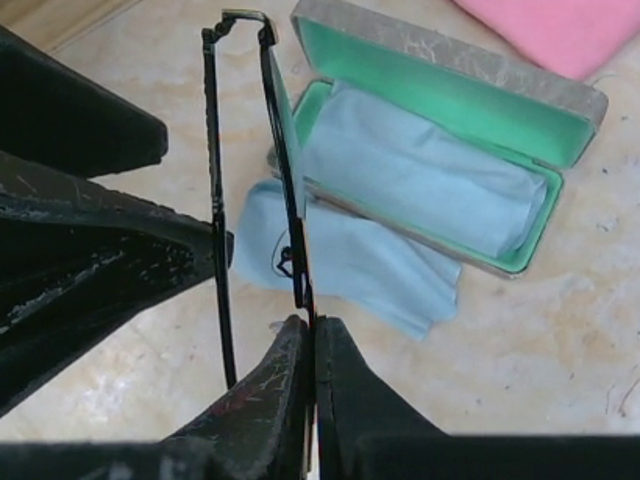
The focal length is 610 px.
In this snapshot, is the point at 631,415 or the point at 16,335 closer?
the point at 16,335

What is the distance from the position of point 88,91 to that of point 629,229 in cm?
29.2

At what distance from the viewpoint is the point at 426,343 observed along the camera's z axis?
1.099 feet

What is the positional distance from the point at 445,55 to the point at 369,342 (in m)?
0.157

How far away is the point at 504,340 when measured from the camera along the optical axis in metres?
0.329

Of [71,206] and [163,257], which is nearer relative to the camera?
[71,206]

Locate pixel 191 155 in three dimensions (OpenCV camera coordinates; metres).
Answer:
(-0.081, -0.054, 0.388)

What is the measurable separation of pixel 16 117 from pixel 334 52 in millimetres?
206

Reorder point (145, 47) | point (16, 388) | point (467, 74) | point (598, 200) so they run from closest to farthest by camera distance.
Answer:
1. point (16, 388)
2. point (467, 74)
3. point (598, 200)
4. point (145, 47)

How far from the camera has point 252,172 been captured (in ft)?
1.242

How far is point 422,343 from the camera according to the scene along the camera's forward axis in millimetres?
336

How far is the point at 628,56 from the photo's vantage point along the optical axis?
1.185 ft

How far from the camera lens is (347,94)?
352 millimetres

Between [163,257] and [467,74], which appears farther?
[467,74]

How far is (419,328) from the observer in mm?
326

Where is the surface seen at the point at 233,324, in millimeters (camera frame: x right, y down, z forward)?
(-50, 49, 354)

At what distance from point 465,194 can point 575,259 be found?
0.070 meters

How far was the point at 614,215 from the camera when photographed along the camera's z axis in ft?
1.107

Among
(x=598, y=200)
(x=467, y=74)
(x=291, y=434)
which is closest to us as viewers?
(x=291, y=434)

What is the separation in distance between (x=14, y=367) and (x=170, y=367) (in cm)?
22.7

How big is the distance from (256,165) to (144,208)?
0.814 feet

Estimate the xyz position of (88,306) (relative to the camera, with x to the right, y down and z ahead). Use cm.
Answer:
(-5.3, 1.5, 14.1)

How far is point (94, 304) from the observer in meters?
0.142
